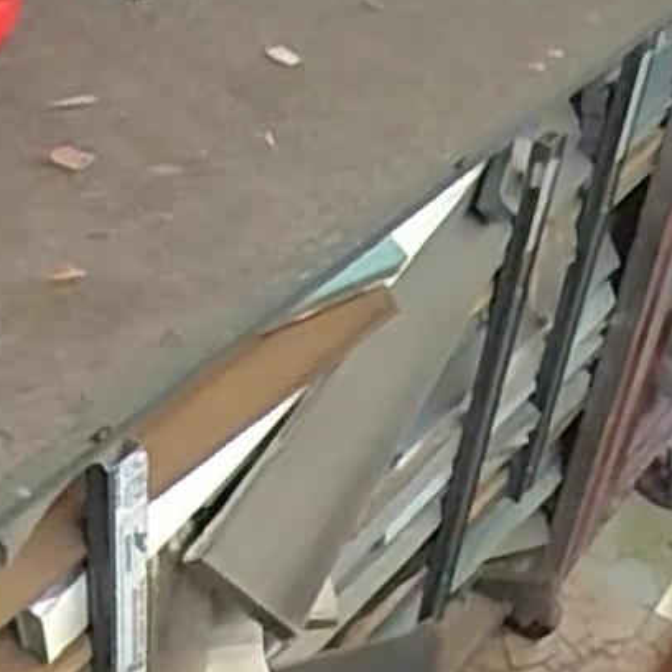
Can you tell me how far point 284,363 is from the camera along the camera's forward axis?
0.732 metres

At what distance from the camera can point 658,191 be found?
1.213 metres

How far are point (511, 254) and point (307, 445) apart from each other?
0.851 ft

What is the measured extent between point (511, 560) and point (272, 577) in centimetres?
85.6

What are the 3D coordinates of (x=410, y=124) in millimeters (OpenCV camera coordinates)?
(40, -113, 663)

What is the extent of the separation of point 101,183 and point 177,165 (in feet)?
0.125

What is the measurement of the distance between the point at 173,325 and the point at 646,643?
1.293 metres

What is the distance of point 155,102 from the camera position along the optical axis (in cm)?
67.3

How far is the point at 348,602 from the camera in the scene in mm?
1008

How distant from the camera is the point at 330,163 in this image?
627 millimetres

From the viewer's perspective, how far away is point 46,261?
55.0cm

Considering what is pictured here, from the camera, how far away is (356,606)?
101.8 cm

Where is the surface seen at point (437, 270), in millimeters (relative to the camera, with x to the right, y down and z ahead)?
(73, -47, 894)

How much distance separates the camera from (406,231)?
0.864 meters

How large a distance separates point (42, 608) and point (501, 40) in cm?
41.8

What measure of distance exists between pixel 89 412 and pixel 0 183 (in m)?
0.164

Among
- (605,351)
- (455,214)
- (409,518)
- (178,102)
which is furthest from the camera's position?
(605,351)

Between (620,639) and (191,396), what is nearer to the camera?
(191,396)

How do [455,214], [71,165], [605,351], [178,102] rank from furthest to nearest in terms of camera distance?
1. [605,351]
2. [455,214]
3. [178,102]
4. [71,165]

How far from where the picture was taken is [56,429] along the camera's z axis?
1.552 ft

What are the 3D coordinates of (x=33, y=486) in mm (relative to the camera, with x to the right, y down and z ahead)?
(-112, 56, 463)

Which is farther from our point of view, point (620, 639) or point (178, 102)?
point (620, 639)

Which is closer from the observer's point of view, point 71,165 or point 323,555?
point 71,165
